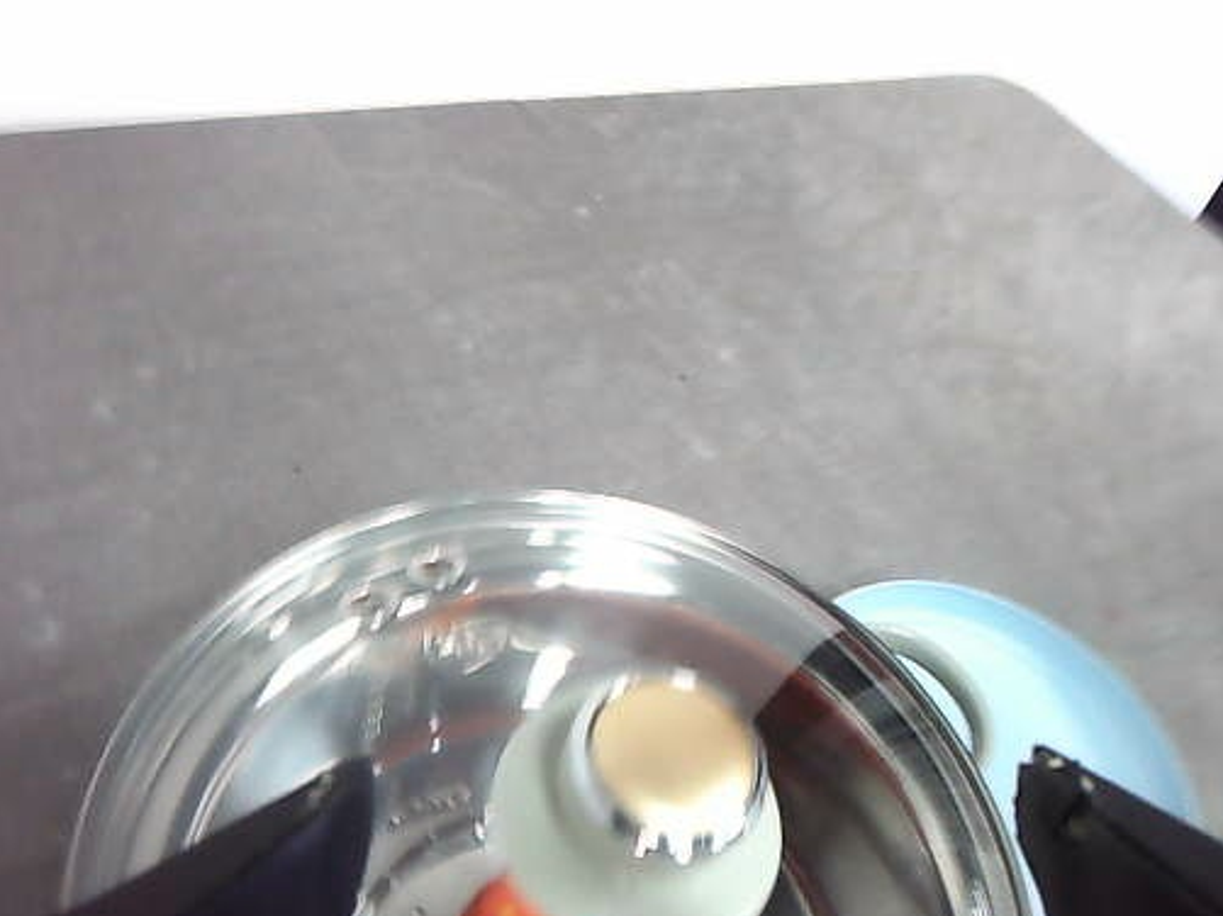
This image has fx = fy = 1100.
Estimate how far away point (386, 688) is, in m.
0.334
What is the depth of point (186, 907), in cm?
9.2
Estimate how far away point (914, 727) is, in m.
0.345
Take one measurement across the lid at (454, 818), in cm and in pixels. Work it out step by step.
Real span ≈ 24.4 cm
Edges: (81, 818), (992, 818)
Span in pixels = 992 - 81 = 911 px
